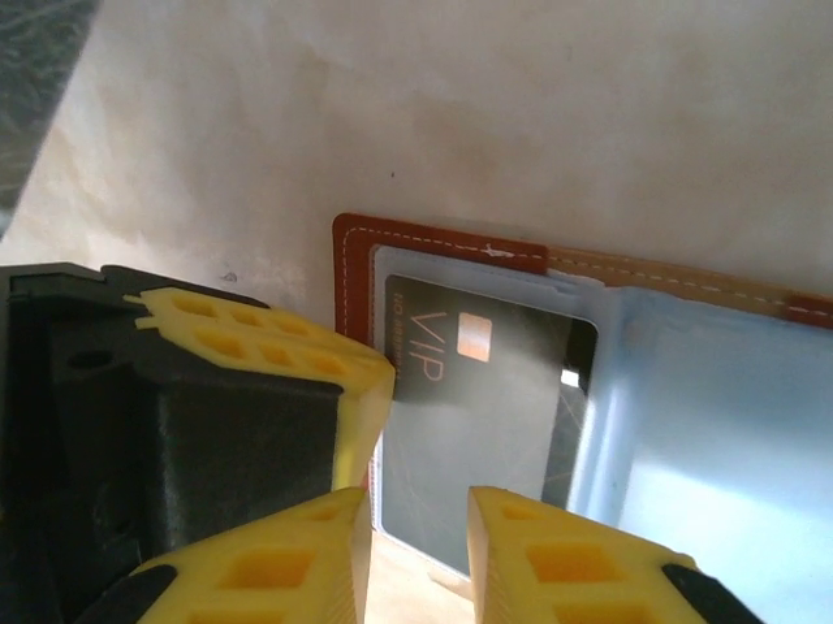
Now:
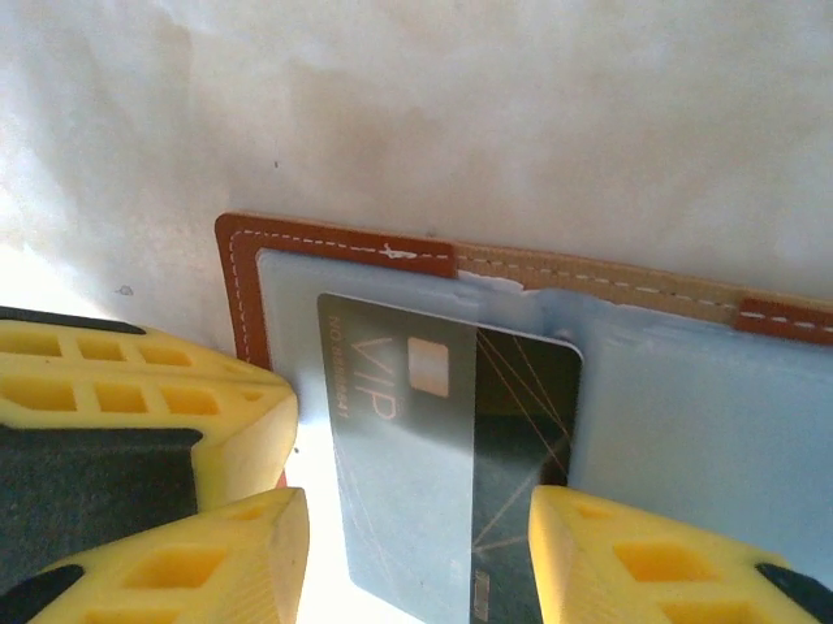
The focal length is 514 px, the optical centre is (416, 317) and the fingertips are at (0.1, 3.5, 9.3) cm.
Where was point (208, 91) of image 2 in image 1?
[338, 112]
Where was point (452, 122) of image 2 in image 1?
[553, 149]
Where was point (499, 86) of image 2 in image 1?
[597, 122]
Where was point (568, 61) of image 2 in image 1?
[657, 107]
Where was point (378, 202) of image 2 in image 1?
[481, 210]
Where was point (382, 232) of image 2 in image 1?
[483, 234]
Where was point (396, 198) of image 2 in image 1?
[498, 207]
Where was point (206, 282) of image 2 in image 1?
[311, 271]
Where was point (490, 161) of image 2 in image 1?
[583, 182]
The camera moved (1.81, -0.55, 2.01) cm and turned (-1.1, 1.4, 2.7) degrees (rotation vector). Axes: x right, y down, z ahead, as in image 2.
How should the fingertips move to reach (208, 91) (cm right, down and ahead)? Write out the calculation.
In image 1: (338, 112)
Lens distortion: small
Corrected for the turn = (338, 112) rotated by (1.1, -1.4, -2.7) degrees = (314, 104)
Shift in x = 314 - 208 = 106 px
Pixels from centre = 314 - 416 = -102 px
Depth = (focal length · move right - pixels from centre · move ahead) / shift = (514 · 1.81 - (-102) · 2.01) / 106 = (930.34 - (-205.02)) / 106 = 1135.36 / 106 = 10.7 cm
Right of the camera = (x - centre x) · depth / focal length = (208 - 416) · 10.7 / 514 = -4.3 cm
Down from the camera = (y - centre y) · depth / focal length = (91 - 317) · 10.7 / 514 = -4.7 cm
From the fingertips = (right, down, depth) - fingertips = (-4.3, -4.7, 10.7) - (0.1, 3.5, 9.3) = (-4.4, -8.2, 1.4) cm
Between the fingers? no
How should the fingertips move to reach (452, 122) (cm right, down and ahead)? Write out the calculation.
In image 1: (553, 149)
Lens distortion: small
Corrected for the turn = (553, 149) rotated by (1.1, -1.4, -2.7) degrees = (532, 133)
Shift in x = 532 - 452 = 80 px
Pixels from centre = 532 - 416 = 116 px
Depth = (focal length · move right - pixels from centre · move ahead) / shift = (514 · 1.81 - 116 · 2.01) / 80 = (930.34 - 233.16) / 80 = 697.18 / 80 = 8.7 cm
Right of the camera = (x - centre x) · depth / focal length = (452 - 416) · 8.7 / 514 = 0.6 cm
Down from the camera = (y - centre y) · depth / focal length = (122 - 317) · 8.7 / 514 = -3.3 cm
From the fingertips = (right, down, depth) - fingertips = (0.6, -3.3, 8.7) - (0.1, 3.5, 9.3) = (0.5, -6.8, -0.6) cm
Between the fingers? no
